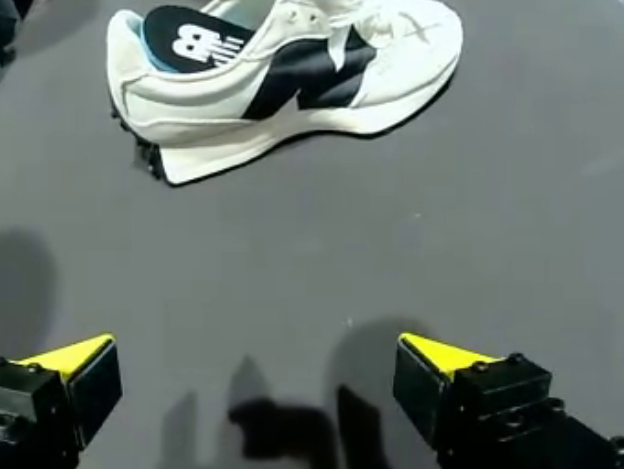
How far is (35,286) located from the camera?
0.24 meters

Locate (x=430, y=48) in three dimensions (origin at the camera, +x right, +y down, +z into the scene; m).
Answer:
(0.097, -0.141, 0.268)

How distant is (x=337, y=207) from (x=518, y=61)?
0.26m

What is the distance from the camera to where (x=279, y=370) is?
224 mm

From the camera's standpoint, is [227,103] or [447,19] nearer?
[227,103]

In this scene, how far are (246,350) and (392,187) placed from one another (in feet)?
0.49

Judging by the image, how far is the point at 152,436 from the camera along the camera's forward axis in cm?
20.5

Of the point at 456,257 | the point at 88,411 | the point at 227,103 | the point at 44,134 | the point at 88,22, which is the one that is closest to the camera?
the point at 88,411

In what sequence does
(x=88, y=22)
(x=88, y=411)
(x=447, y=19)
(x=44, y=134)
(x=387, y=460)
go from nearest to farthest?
1. (x=88, y=411)
2. (x=387, y=460)
3. (x=447, y=19)
4. (x=44, y=134)
5. (x=88, y=22)

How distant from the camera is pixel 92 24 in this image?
1.270 ft

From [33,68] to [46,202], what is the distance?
22.9cm

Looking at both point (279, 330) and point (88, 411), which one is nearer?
point (88, 411)

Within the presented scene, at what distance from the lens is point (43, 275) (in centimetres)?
24.9

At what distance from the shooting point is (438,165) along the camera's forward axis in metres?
0.28

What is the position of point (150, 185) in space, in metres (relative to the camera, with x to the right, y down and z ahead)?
(-0.124, -0.037, 0.281)

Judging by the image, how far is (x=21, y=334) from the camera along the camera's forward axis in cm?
22.8

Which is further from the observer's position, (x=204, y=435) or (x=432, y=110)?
(x=432, y=110)

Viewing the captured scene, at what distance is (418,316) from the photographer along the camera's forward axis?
0.774ft

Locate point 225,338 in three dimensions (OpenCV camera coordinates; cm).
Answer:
(-5.2, 6.5, 23.3)

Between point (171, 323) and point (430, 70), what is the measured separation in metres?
0.26

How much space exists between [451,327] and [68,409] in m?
0.22

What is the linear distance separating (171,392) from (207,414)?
27 millimetres

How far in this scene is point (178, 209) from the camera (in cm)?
27.1
